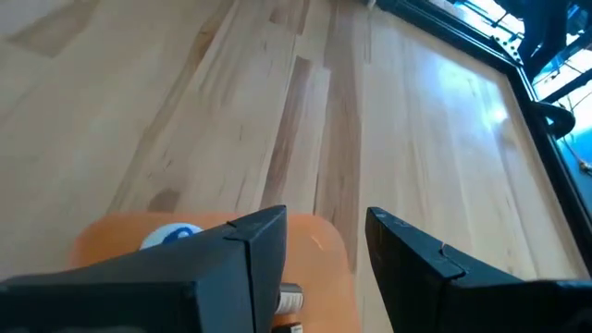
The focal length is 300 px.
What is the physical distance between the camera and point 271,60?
0.323m

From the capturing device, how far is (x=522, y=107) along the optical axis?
0.518 m

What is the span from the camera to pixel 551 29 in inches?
93.34

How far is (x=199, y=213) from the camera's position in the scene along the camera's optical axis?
0.210 m

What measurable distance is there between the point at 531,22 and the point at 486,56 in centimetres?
265.5

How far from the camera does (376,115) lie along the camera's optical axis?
34.9 centimetres

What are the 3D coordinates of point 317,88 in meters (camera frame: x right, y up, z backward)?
(0.018, 0.086, -0.331)

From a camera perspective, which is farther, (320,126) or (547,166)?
(547,166)

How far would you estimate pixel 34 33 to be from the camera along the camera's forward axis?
0.229m

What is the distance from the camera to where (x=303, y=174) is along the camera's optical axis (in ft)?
0.866

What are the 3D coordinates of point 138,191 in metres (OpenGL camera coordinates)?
(-0.110, -0.017, -0.201)

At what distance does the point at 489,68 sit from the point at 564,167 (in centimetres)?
22.1

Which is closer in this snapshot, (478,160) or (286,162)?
(286,162)

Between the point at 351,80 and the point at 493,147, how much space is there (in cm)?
22.8

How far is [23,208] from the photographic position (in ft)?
0.562

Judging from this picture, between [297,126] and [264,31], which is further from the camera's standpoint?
[264,31]

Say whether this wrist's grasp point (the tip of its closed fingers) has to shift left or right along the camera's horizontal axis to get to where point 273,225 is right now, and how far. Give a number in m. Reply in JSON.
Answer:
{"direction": "left", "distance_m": 0.019}

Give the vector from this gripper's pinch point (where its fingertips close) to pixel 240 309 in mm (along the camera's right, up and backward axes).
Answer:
(-22, -7, 56)

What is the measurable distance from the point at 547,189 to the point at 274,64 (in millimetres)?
413

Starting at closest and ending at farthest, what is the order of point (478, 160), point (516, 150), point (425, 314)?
point (425, 314)
point (478, 160)
point (516, 150)

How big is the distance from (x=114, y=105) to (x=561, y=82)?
12.580 ft

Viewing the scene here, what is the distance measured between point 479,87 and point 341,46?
26.5cm

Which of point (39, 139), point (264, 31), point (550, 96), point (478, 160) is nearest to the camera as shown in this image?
point (39, 139)

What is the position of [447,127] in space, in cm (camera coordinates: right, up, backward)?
(19.2, 5.2, -39.5)

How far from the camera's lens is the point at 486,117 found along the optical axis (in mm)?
452

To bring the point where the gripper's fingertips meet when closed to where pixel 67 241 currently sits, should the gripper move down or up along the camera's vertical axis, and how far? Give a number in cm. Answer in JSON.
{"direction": "down", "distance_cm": 2.5}

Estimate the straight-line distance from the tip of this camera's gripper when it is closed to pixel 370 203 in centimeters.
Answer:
17.7
